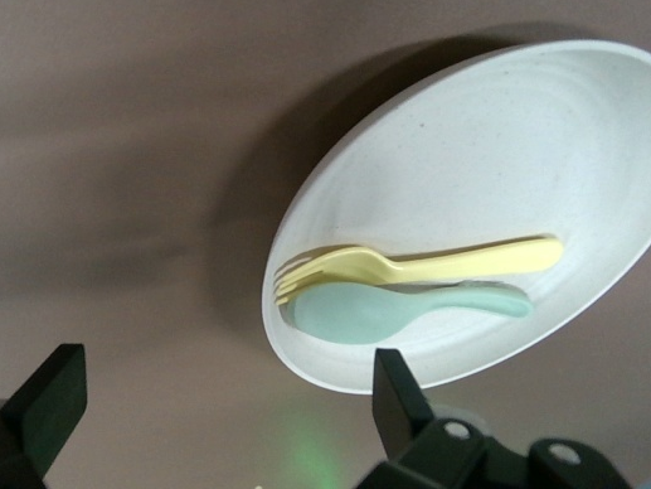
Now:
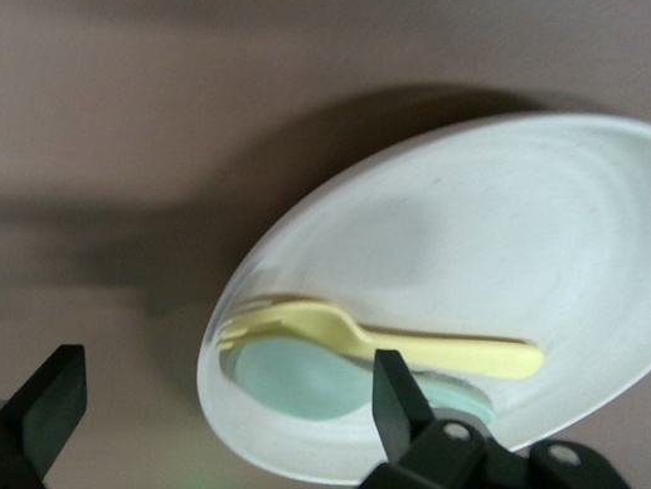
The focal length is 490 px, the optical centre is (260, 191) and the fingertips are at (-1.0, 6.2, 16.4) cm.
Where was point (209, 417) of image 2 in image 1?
[284, 360]
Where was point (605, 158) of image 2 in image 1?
[563, 68]
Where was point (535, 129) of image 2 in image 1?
[494, 63]
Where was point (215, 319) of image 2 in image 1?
[268, 282]
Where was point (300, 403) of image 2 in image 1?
[355, 333]
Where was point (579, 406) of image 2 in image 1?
[605, 279]
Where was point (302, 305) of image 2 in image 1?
[337, 253]
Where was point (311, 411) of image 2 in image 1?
[366, 337]
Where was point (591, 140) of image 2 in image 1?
[546, 58]
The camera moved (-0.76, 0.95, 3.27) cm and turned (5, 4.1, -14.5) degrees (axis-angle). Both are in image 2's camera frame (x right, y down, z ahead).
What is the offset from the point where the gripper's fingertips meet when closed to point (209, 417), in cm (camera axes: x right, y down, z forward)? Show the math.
Match in image 1: (284, 360)
Lens distortion: small, but there's too little parallax to triangulate reliably
Depth by eye ~ 18.7 cm
Right of the camera = (x - centre x) * depth / focal length = (209 - 260) * 18.7 / 490 = -1.9 cm
Down from the camera = (y - centre y) * depth / focal length = (417 - 191) * 18.7 / 490 = 8.6 cm
Offset = (right, down, depth) - fingertips = (-1.9, 8.6, 18.7) - (-1.0, 6.2, 16.4) = (-0.9, 2.4, 2.3) cm
Would closing now pinch that exact spot? no
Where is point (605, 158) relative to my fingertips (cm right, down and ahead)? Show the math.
Match in image 1: (563, 68)
Lens distortion: small
Corrected for the turn = (563, 68) rotated by (-5, -4.1, 14.5) degrees = (528, 187)
Parallax in x = 528 - 605 = -77 px
Pixels from centre = 528 - 260 = 268 px
Depth = (focal length * move right - pixels from centre * move ahead) / parallax = (490 * (-0.76) - 268 * 3.27) / (-77) = (-372.4 - 876.36) / (-77) = -1248.76 / (-77) = 16.2 cm
Right of the camera = (x - centre x) * depth / focal length = (605 - 260) * 16.2 / 490 = 11.4 cm
Down from the camera = (y - centre y) * depth / focal length = (158 - 191) * 16.2 / 490 = -1.1 cm
Offset = (right, down, depth) - fingertips = (11.4, -1.1, 16.2) - (-1.0, 6.2, 16.4) = (12.4, -7.3, -0.2) cm
Would closing now pinch that exact spot? no
